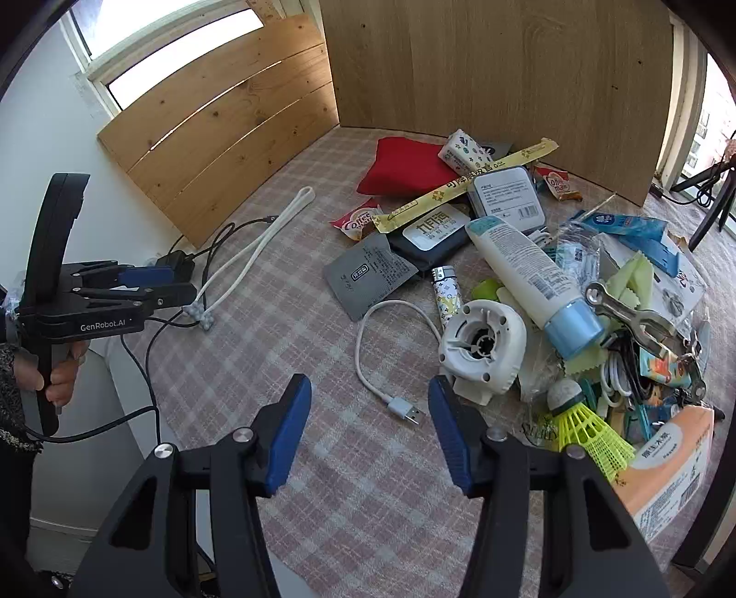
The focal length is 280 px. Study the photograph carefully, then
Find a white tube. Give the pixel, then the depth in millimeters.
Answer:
[529,272], 175 millimeters

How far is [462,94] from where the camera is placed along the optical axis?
0.31 m

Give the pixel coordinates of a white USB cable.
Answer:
[400,407]

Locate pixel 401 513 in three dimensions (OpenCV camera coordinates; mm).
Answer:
(24, 153, 168)

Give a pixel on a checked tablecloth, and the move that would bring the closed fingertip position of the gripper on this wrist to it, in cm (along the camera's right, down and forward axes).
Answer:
[350, 460], offset (-1.5, 8.3, 6.8)

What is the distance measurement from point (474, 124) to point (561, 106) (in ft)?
0.46

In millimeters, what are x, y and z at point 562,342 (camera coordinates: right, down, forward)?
(123, 23, 148)

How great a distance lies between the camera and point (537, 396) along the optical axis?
168mm

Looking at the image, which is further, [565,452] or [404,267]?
[404,267]

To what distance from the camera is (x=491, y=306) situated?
167mm

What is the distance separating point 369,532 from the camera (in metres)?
0.16

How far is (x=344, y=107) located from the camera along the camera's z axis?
438 mm

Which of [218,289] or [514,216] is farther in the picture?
[218,289]

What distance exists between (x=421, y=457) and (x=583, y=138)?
1.360ft

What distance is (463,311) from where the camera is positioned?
0.593 feet

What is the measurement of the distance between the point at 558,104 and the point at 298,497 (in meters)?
0.51

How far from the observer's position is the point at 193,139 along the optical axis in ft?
1.02

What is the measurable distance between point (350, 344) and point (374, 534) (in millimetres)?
164

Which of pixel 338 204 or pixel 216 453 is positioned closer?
pixel 216 453

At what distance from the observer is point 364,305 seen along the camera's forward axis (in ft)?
0.84
